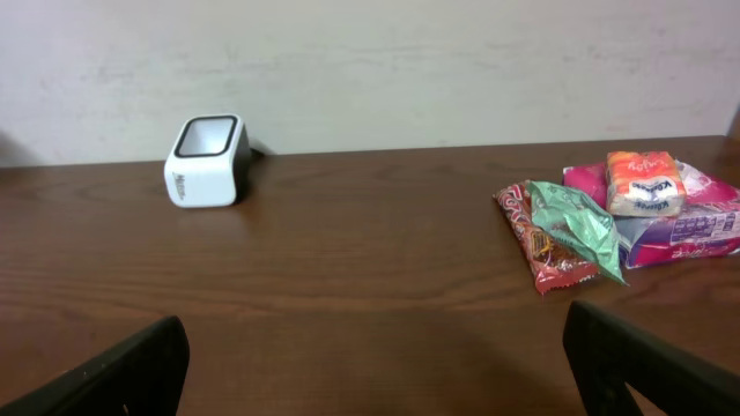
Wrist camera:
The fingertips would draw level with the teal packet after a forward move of 242 mm.
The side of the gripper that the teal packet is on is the right.
